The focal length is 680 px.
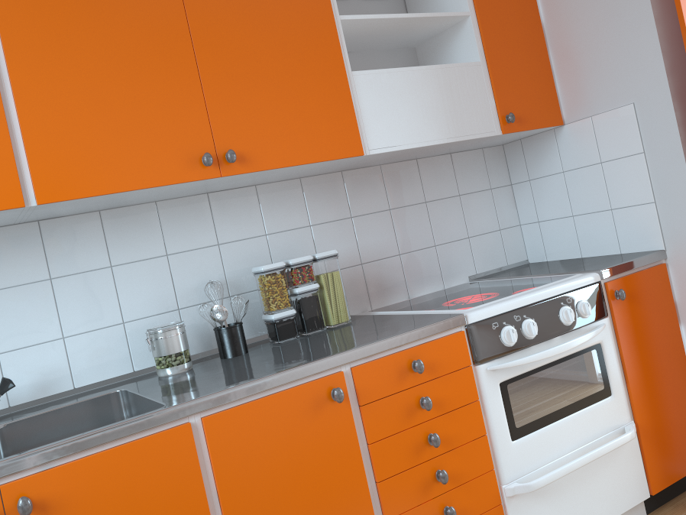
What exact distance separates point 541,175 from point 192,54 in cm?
162

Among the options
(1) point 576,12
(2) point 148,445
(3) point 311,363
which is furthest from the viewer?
(1) point 576,12

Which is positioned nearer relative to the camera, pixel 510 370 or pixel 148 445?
pixel 148 445

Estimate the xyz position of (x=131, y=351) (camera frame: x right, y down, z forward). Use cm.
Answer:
(-68, 30, 217)

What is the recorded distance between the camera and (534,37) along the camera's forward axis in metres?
2.73

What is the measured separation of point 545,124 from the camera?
2.71 m

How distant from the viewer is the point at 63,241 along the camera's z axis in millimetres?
2091

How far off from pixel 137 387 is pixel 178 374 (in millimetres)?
130

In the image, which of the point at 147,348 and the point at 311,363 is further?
the point at 147,348

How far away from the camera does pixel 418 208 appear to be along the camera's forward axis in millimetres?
2810

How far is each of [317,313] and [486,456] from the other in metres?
0.70

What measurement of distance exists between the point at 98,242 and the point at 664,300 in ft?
6.53

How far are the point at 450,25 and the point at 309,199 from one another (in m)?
0.89

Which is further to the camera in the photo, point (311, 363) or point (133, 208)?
point (133, 208)

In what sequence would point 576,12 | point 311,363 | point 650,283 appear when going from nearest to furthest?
point 311,363 → point 650,283 → point 576,12

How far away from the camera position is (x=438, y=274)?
2834 millimetres

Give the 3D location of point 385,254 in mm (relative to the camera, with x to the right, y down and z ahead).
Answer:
(168, -11, 2706)

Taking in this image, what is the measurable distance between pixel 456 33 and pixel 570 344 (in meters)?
1.29

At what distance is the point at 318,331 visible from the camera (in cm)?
229

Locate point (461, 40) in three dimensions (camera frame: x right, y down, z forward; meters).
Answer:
(0.46, -0.85, 2.64)

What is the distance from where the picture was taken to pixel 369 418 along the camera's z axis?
1823 mm

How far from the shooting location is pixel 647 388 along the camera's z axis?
2405mm

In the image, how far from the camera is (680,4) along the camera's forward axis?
7.47 ft
